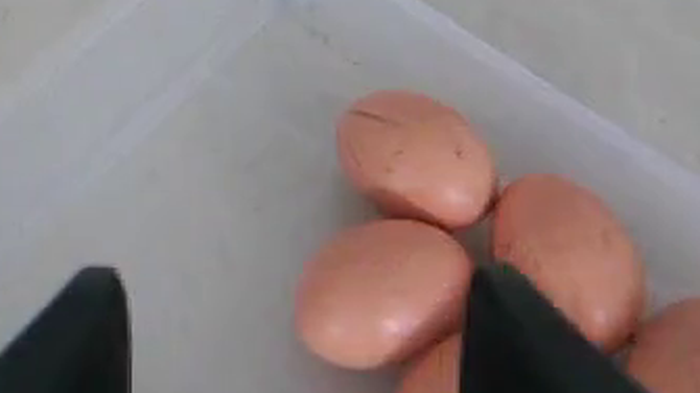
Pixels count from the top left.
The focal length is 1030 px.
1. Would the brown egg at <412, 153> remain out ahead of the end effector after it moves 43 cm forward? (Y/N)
N
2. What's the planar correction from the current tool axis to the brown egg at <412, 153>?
right: 4.0 cm, down: 7.3 cm
